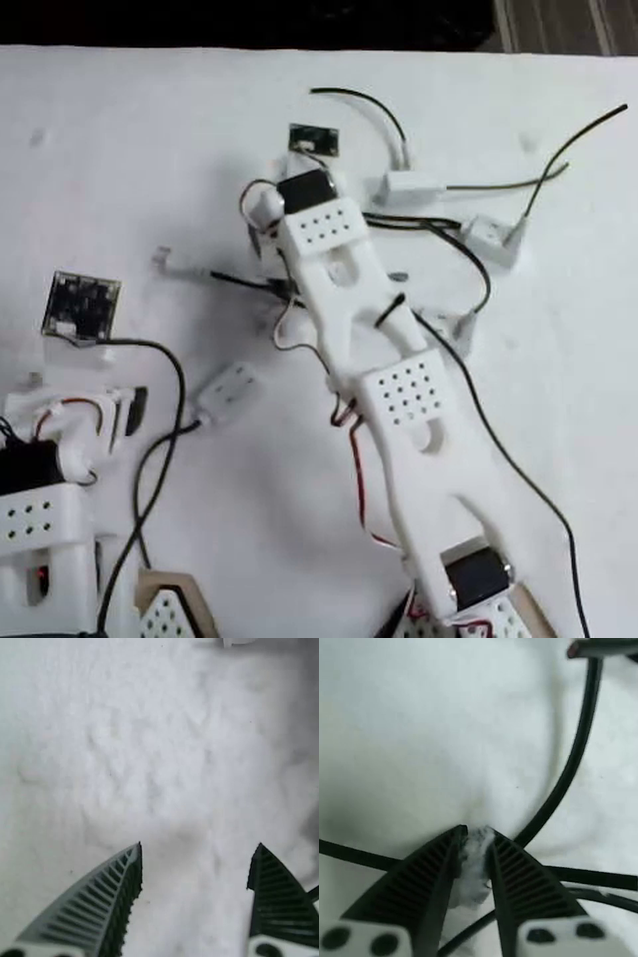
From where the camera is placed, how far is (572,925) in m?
0.08

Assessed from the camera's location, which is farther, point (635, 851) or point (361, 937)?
point (635, 851)

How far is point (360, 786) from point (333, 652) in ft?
0.15

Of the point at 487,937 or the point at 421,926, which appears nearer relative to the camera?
the point at 421,926

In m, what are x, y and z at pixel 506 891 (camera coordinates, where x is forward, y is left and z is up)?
(0.096, -0.009, -0.030)

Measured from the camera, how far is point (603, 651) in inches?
3.45

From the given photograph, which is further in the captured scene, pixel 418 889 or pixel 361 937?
pixel 418 889

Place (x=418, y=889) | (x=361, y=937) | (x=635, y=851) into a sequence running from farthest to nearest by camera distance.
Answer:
(x=635, y=851) > (x=418, y=889) > (x=361, y=937)

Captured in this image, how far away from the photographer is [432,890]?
96 mm

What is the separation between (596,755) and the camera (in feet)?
0.33

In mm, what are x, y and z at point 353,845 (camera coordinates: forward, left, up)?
(123, 50, -20)

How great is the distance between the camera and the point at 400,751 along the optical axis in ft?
0.35

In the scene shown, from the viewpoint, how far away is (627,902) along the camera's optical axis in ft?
0.41

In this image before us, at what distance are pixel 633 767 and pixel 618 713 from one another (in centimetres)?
2.0

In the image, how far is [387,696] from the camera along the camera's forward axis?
9.8 cm

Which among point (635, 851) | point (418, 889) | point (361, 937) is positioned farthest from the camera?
point (635, 851)

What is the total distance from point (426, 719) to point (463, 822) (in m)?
0.04

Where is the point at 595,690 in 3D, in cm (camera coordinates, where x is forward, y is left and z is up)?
(9.2, -3.6, 3.3)

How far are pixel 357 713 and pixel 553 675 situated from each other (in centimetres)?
6.5

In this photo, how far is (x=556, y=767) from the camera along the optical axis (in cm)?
10.4

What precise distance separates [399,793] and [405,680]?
40 mm

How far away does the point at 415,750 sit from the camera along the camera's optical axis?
4.14 inches

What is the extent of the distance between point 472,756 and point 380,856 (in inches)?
2.25
